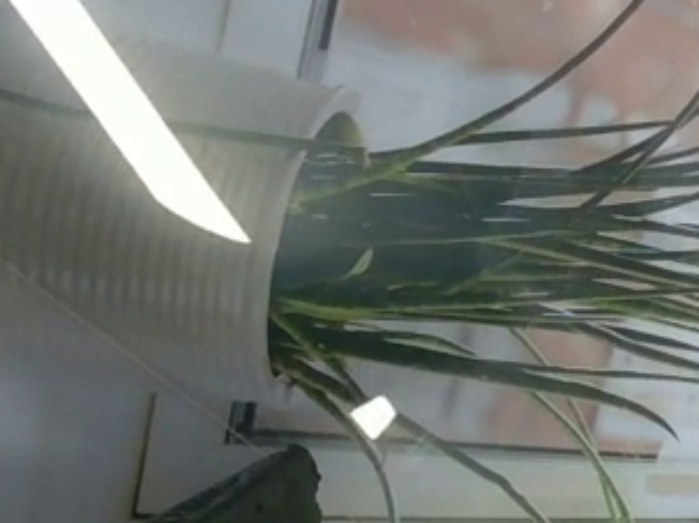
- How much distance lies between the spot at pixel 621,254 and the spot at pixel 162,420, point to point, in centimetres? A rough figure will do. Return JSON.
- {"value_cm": 8}
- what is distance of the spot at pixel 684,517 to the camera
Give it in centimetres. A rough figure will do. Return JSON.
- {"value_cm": 20}
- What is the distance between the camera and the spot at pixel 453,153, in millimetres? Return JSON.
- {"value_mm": 158}
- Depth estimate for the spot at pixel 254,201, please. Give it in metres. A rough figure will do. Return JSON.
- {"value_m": 0.15}
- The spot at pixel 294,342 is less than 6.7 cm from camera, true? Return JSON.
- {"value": false}
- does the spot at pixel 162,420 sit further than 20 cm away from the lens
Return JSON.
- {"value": false}
